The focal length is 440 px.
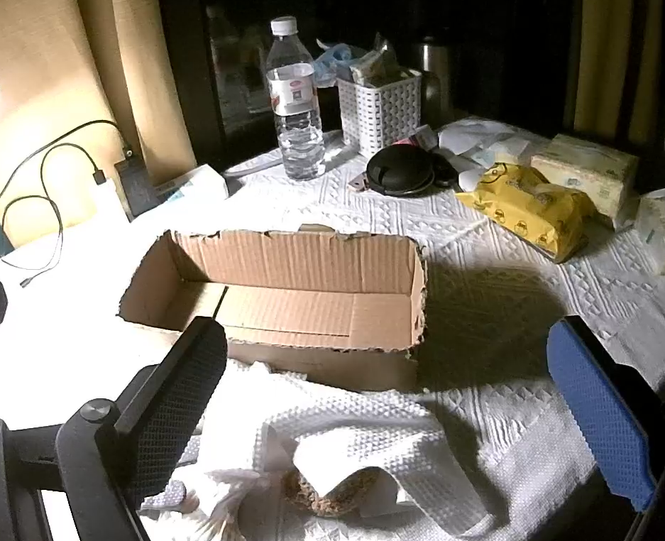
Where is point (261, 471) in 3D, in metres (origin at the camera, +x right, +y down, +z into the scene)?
(-0.050, 0.137, 0.271)

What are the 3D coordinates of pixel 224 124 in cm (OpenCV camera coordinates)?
(-17.9, -22.8, 66.5)

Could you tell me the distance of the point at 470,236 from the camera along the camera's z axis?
0.482 m

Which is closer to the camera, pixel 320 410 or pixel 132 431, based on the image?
pixel 132 431

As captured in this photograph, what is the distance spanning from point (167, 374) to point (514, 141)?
0.567 m

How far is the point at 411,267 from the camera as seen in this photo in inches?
15.93

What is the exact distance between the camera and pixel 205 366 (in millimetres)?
107

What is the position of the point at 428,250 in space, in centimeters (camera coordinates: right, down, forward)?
(10.5, -2.1, 47.5)

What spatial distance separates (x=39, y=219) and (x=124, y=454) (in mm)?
578

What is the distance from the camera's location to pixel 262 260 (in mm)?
434

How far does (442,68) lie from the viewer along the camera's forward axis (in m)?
0.610

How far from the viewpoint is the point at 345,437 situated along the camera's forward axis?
0.958ft

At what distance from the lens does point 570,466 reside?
27.5 cm

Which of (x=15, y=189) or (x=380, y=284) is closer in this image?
(x=380, y=284)

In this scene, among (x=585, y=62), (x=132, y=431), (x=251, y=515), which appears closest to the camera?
(x=132, y=431)

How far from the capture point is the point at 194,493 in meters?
0.264

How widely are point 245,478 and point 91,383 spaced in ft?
0.671

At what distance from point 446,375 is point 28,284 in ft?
1.688

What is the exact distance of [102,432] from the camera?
0.075m

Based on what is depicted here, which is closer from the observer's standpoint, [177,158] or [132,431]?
[132,431]

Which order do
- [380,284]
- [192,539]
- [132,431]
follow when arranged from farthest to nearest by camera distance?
[380,284] > [192,539] > [132,431]

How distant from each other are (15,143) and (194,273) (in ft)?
0.956

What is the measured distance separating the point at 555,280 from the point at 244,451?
1.118ft
